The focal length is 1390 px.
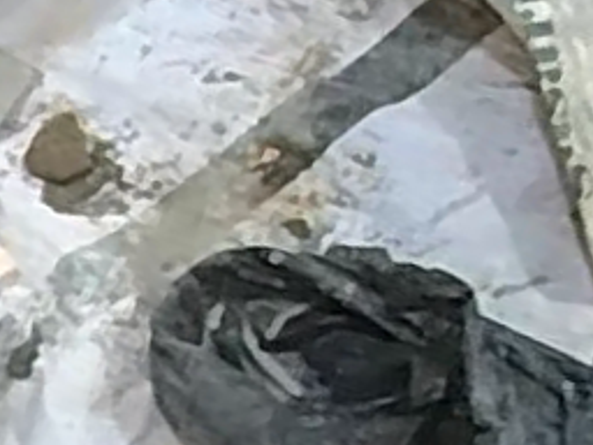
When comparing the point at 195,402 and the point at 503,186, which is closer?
the point at 195,402

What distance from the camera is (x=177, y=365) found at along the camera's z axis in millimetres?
815

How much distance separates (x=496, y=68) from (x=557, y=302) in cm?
17.0

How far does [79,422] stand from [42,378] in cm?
3.8

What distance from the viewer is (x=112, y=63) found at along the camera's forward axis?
38.84 inches

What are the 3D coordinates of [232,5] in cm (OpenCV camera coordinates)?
(-4.6, -15.6, 100.0)

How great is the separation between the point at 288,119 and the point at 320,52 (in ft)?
0.185

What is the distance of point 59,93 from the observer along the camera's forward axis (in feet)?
3.222

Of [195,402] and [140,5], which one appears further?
[140,5]

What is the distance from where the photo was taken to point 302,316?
89.4 centimetres

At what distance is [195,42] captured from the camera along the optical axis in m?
0.992

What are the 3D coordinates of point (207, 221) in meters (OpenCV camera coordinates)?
(-0.061, -0.001, 0.950)

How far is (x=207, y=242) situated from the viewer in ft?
3.110

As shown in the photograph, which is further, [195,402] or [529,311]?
[529,311]

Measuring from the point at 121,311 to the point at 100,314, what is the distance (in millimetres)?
14

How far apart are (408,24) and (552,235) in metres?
0.186

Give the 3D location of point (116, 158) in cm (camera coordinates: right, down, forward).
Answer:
(-12.5, -4.4, 96.8)

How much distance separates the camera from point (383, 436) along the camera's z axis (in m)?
0.833

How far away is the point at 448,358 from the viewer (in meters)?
0.857

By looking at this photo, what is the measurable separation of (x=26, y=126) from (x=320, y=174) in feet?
0.689

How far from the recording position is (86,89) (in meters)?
0.981
